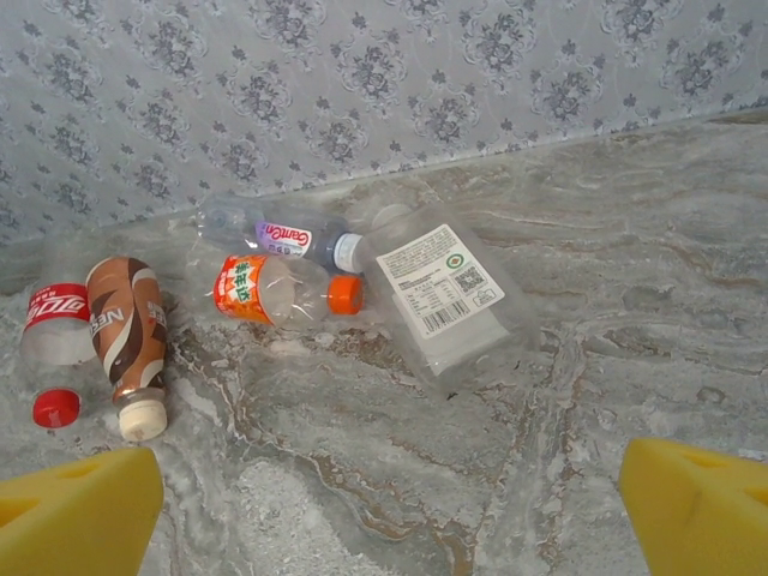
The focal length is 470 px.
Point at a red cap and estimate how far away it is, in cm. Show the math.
Location: (57, 407)
Edges: (56, 389), (56, 427)
Size in pixels = 427 - 389 = 38 px
True size ~ 3.0 cm
Distance = focal length * true size / size in pixels = 470 * 3.0 / 38 = 37.1 cm
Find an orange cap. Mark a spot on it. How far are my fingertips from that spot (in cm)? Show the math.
Where the fingertips would meet: at (390, 465), depth ~ 9.3 cm
Orange cap: at (345, 288), depth ~ 35.5 cm
Forward = object depth - fingertip depth = 35.5 - 9.3 = 26.2 cm
Right of the fingertips ~ -3.2 cm
Down from the fingertips ~ -3.5 cm
Distance = sqrt(forward**2 + right**2 + down**2) = sqrt(26.2**2 + (-3.2)**2 + (-3.5)**2) = 26.6 cm
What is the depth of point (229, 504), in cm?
31.6
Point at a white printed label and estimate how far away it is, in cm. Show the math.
Location: (438, 281)
Edges: (399, 300), (475, 259)
Size in pixels = sqrt((475 - 399)**2 + (300 - 259)**2) = 86 px
True size ~ 5.9 cm
Distance = focal length * true size / size in pixels = 470 * 5.9 / 86 = 32.2 cm
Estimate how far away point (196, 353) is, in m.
0.409
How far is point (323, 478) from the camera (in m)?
0.311
